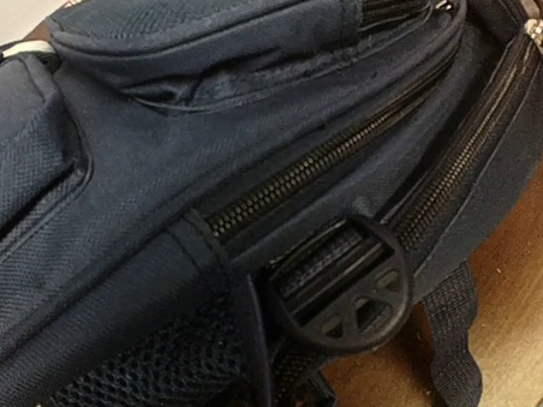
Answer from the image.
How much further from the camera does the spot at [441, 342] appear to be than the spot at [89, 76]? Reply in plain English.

Around 79 millimeters, I think.

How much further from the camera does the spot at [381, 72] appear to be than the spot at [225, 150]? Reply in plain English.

Around 22 millimeters, I think.

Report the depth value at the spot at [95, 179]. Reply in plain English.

Somewhere near 89 millimeters.

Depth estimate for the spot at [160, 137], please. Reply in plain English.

Close to 98 millimeters.

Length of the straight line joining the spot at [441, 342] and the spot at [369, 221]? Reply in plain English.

I'd say 133 millimeters.

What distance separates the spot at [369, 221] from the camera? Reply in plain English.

Around 97 millimeters.

